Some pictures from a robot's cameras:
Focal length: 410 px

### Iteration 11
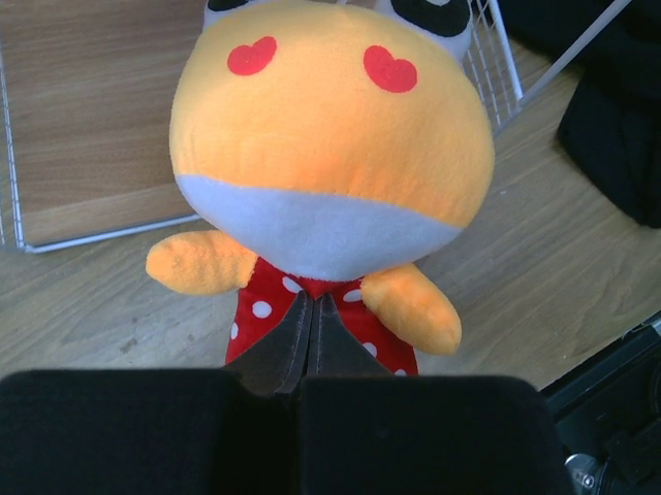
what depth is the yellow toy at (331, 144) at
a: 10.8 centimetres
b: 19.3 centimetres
a: 10.8 centimetres
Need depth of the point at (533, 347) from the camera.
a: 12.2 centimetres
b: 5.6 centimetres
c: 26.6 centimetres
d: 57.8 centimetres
c: 26.6 centimetres

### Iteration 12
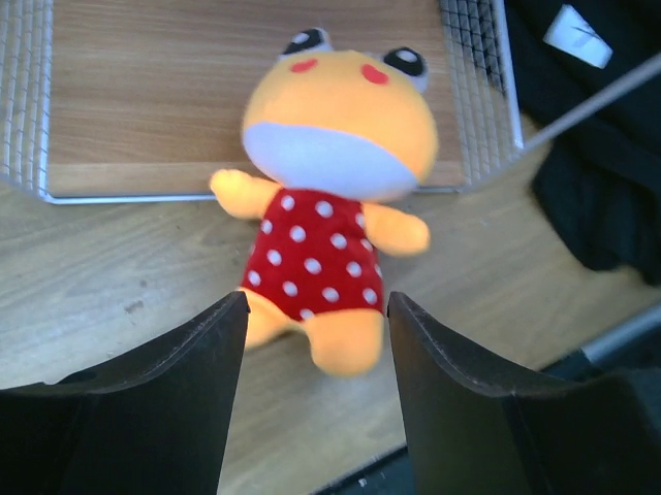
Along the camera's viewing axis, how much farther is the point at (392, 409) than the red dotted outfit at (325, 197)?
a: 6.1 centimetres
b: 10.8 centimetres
a: 6.1 centimetres
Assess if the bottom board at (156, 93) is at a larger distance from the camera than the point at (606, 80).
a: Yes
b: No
b: No
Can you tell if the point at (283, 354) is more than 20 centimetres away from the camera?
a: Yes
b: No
a: Yes
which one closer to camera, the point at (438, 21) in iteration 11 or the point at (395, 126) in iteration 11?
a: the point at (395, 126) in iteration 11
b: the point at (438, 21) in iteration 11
a: the point at (395, 126) in iteration 11
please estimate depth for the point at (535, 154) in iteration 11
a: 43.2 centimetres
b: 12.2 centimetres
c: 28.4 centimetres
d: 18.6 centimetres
c: 28.4 centimetres

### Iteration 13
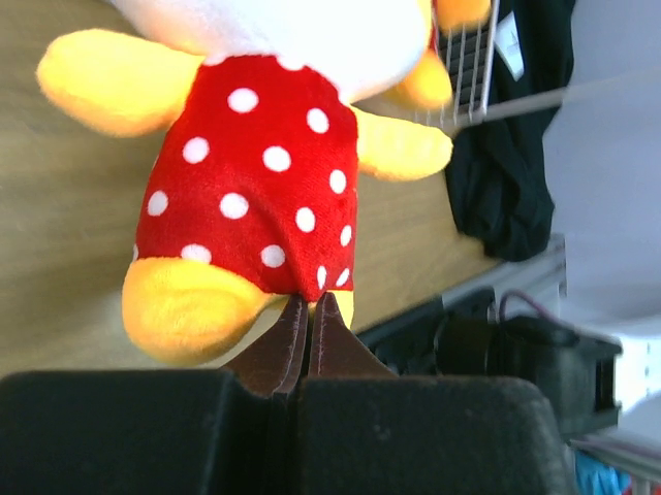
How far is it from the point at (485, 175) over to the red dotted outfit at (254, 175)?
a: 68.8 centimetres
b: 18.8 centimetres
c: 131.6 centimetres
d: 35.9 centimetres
d: 35.9 centimetres
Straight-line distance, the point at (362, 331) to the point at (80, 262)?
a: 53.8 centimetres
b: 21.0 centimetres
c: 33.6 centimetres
b: 21.0 centimetres
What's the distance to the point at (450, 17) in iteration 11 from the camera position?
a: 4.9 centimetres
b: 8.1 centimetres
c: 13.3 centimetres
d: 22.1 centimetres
c: 13.3 centimetres
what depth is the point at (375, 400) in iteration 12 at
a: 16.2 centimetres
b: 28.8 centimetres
b: 28.8 centimetres
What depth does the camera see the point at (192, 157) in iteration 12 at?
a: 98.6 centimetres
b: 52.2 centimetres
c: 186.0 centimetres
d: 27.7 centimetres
d: 27.7 centimetres
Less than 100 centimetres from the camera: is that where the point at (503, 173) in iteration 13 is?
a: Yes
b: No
a: Yes
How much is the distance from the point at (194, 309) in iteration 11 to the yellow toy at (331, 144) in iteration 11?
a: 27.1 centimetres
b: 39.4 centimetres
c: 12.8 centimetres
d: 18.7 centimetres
d: 18.7 centimetres
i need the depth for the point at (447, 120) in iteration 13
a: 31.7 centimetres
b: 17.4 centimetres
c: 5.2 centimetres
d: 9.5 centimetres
a: 31.7 centimetres
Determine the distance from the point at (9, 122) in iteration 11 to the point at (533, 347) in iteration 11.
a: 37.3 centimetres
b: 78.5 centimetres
a: 37.3 centimetres
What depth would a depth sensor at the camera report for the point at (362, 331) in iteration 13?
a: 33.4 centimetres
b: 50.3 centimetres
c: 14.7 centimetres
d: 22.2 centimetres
a: 33.4 centimetres
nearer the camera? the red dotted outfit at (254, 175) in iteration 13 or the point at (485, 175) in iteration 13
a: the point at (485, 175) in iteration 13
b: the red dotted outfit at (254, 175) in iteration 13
b: the red dotted outfit at (254, 175) in iteration 13
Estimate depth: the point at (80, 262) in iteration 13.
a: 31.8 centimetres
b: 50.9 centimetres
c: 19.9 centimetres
c: 19.9 centimetres
